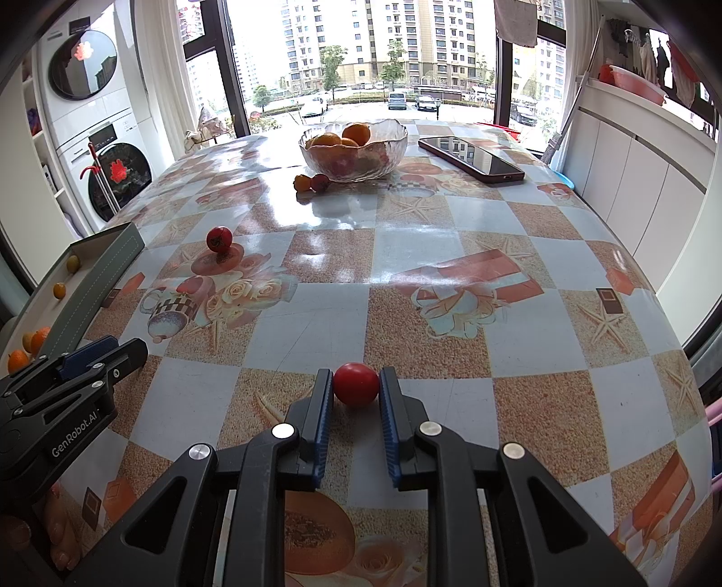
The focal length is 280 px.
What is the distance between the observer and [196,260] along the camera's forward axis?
21.7 centimetres

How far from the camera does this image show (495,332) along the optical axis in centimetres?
14.2

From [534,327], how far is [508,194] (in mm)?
181

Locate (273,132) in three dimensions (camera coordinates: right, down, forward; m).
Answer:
(-0.186, -0.403, 0.526)

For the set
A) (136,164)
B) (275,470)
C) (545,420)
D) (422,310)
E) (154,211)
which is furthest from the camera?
(136,164)

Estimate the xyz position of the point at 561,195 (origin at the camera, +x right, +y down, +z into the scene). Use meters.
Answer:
(0.246, -0.134, 0.243)

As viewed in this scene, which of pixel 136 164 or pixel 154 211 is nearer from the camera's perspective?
pixel 154 211

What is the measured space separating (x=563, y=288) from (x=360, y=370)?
15.7 cm

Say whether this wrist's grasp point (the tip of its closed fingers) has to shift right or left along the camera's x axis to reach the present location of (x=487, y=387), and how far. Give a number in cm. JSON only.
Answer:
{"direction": "right", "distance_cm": 6.4}

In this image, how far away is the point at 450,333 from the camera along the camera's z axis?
0.477ft

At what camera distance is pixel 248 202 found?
0.912 ft

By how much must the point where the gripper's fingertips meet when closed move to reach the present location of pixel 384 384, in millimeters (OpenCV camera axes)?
(10, -8, -26)

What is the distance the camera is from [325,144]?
25.2 cm

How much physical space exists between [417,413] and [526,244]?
0.180m

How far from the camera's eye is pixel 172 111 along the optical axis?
115.0cm

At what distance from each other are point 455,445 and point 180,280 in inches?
9.01

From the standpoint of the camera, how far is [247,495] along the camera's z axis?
0.163ft

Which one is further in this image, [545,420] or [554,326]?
[554,326]

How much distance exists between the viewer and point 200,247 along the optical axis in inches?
9.07

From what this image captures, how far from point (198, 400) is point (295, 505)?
0.254ft

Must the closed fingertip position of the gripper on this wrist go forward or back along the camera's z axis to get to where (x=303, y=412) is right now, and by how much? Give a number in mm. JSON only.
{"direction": "back", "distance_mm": 42}

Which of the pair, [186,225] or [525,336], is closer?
[525,336]

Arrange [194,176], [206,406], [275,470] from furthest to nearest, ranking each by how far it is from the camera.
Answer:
[194,176] > [206,406] > [275,470]

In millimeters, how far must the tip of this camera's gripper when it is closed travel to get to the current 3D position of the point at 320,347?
30

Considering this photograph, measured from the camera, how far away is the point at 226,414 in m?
0.124

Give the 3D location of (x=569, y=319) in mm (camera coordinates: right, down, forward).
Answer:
(138, 7, 139)

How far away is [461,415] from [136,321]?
0.783 ft
